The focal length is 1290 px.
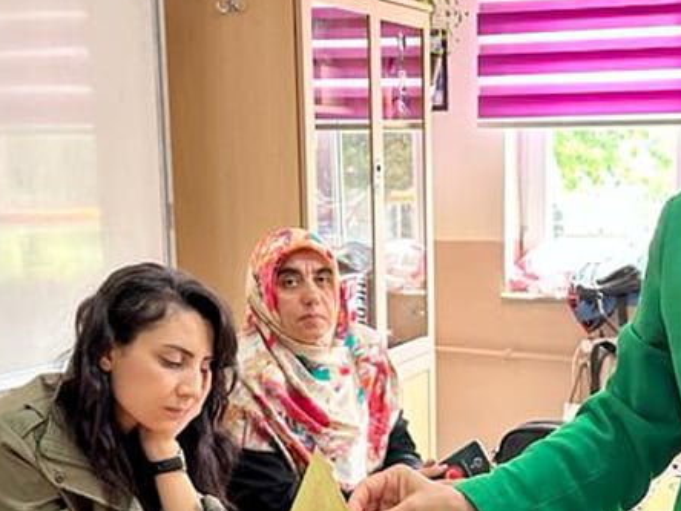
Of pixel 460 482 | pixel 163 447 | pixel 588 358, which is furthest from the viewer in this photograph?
pixel 588 358

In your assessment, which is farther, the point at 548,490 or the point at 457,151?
the point at 457,151

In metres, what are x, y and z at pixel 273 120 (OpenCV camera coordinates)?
(-0.16, -0.34, 3.40)

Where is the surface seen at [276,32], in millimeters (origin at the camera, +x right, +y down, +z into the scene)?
(-152, -560, 3389)

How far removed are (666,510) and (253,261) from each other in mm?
1008

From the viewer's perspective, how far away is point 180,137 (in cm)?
353

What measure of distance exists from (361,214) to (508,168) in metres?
0.95

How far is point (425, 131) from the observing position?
4.41 m

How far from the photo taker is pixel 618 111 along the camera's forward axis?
436 cm

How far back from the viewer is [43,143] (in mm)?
3017

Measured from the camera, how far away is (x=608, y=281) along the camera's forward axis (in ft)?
9.81

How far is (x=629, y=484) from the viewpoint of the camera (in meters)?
1.12

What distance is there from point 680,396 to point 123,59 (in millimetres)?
2391

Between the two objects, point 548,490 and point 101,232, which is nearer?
point 548,490

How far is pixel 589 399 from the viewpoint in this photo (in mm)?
1172

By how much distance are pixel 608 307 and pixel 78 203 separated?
126 centimetres

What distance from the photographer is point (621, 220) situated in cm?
458

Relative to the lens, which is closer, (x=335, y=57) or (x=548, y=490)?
(x=548, y=490)

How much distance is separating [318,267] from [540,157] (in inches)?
86.5

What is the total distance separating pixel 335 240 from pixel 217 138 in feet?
1.44

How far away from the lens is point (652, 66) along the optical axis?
431 centimetres

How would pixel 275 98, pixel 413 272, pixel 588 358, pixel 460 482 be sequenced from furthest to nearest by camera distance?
pixel 413 272 > pixel 275 98 > pixel 588 358 > pixel 460 482

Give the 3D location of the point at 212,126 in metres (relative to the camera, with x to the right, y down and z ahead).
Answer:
(-0.32, -0.33, 3.47)
